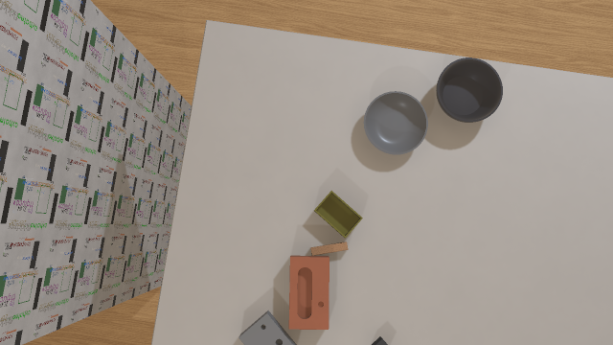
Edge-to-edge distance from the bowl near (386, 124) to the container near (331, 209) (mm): 106
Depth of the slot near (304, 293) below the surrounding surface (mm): 14
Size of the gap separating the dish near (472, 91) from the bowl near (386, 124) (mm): 26
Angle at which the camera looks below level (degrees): 84
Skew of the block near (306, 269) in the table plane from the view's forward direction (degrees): 1
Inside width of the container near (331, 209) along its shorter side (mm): 41
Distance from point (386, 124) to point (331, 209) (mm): 181
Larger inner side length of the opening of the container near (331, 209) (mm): 67
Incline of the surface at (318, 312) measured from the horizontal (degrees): 0
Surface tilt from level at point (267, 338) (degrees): 0
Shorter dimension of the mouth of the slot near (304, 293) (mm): 24
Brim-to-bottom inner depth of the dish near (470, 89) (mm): 43
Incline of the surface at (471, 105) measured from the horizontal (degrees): 1
